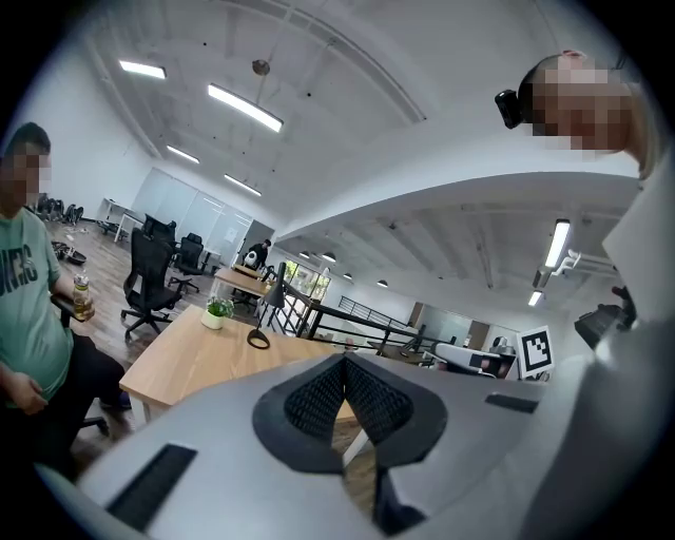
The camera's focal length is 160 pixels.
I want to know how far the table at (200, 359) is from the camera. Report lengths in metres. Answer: I'd say 0.48 metres.
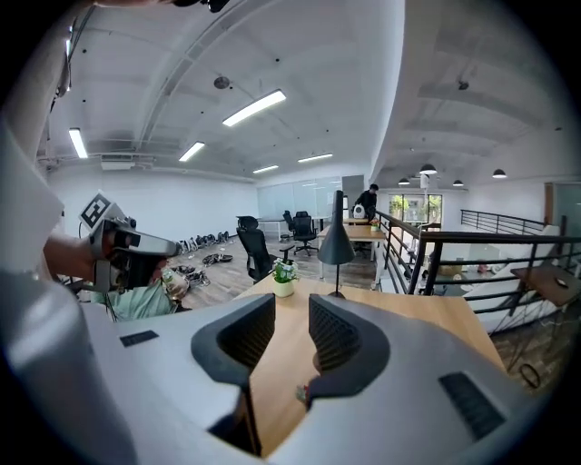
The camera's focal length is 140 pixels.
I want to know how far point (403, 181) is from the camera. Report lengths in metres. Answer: I'd say 4.73 metres.
